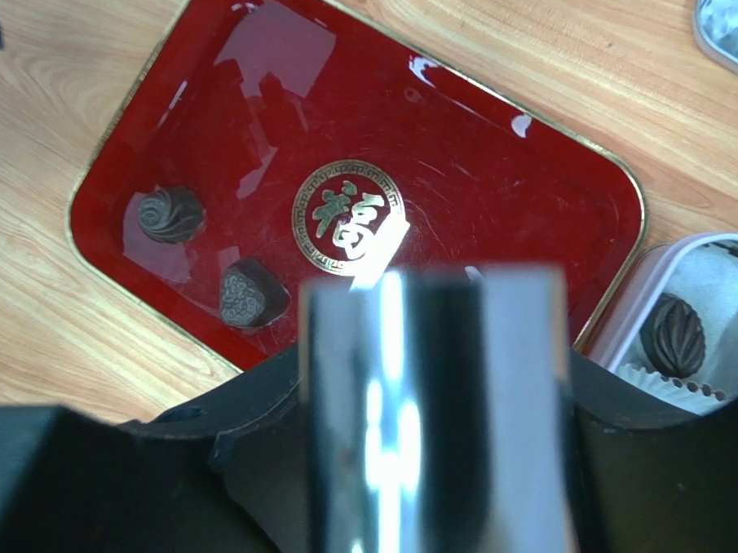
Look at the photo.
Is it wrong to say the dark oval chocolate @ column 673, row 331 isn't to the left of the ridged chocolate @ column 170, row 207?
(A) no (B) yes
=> A
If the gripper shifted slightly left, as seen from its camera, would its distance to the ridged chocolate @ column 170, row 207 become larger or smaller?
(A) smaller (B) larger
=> A
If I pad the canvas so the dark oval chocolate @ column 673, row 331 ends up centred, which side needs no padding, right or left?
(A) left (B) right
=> A
